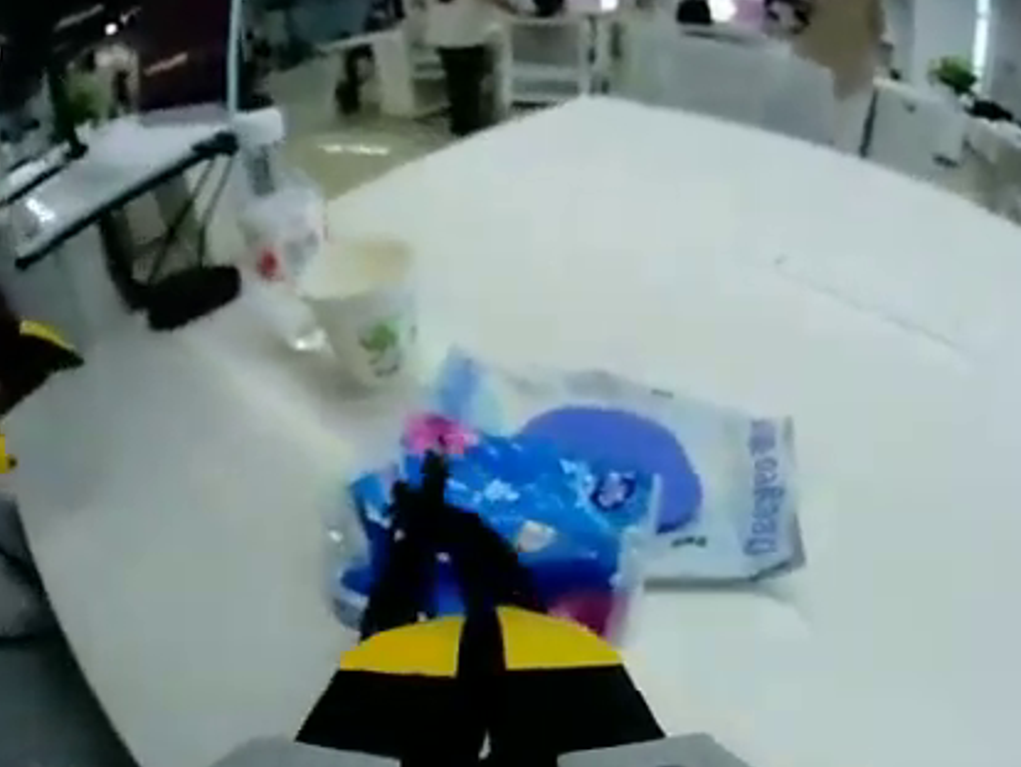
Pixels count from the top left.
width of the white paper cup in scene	6.0 cm
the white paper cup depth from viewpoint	30.0 cm
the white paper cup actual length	9.0 cm
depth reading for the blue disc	27.4 cm
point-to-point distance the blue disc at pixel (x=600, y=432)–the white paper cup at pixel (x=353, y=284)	16.4 cm
